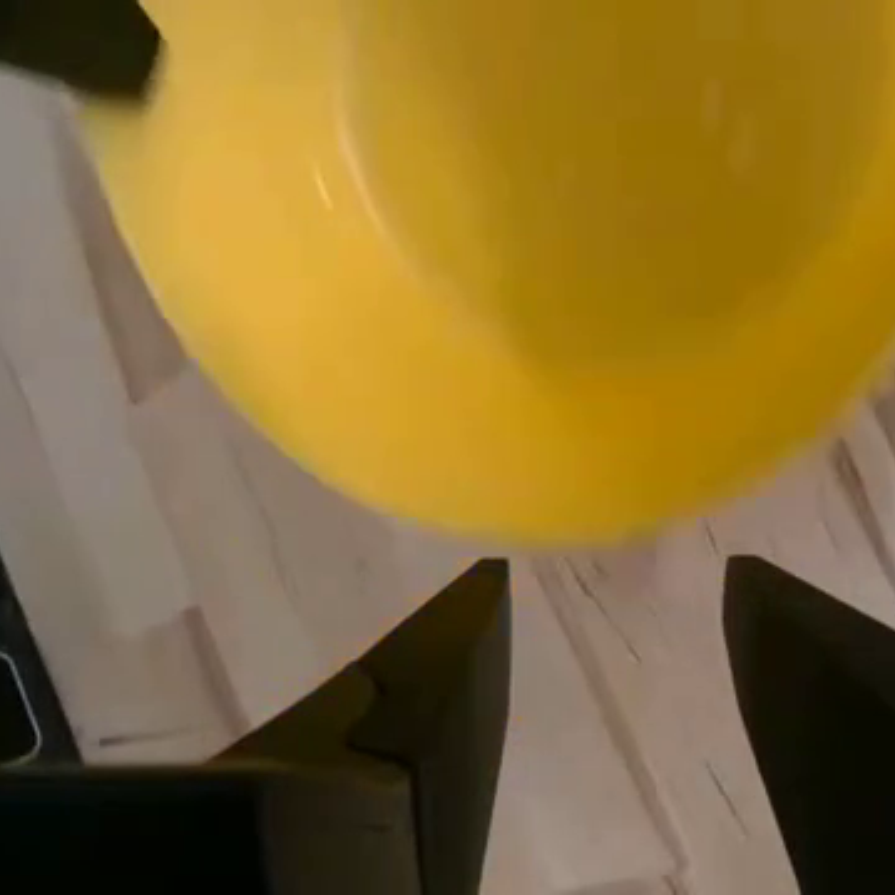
### Give the two-axis move, ignoring depth, that centers the gripper on the small round yellow plastic bowl at (545, 234).
left 1.2 cm, up 4.2 cm

### What's the along-axis gap between the gripper tips and the small round yellow plastic bowl at (545, 234)?
4.5 cm

